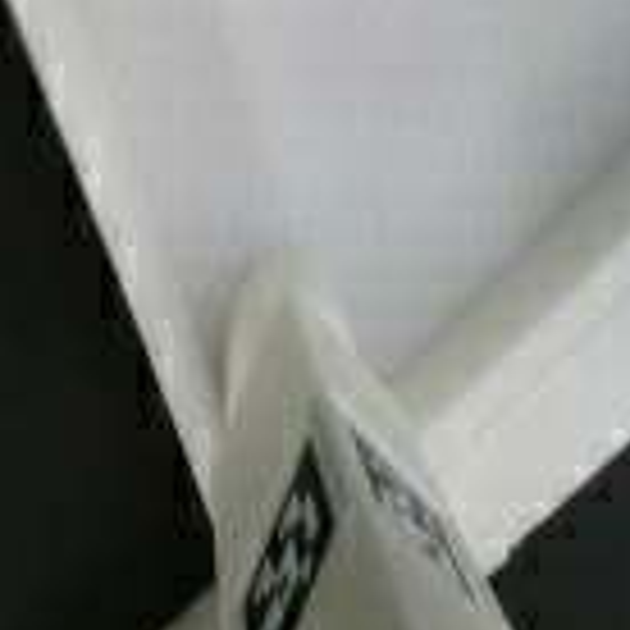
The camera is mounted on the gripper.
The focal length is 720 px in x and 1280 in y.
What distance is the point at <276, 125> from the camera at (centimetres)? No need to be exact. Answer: 19 centimetres
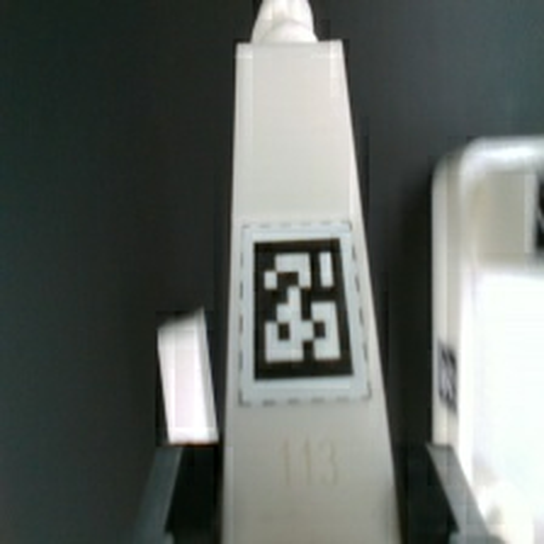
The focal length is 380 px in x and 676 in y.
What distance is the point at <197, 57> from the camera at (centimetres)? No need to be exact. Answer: 23 centimetres
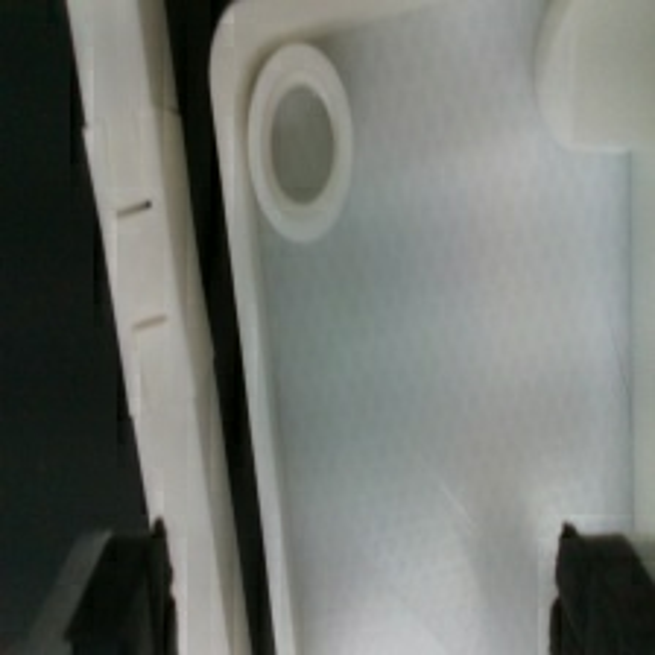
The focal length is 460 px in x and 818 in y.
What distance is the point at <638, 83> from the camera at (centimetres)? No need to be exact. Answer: 16 centimetres
